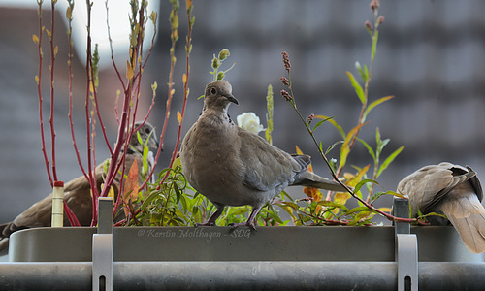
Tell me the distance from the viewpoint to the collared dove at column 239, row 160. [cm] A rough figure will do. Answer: 157 centimeters
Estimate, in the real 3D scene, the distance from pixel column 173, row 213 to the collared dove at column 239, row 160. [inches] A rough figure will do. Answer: 7 inches
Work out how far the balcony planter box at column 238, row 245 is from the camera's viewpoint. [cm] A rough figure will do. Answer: 141 centimeters
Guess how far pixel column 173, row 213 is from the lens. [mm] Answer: 1639 millimeters
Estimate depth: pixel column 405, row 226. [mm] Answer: 1415 millimeters
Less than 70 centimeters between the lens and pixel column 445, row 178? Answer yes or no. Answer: no
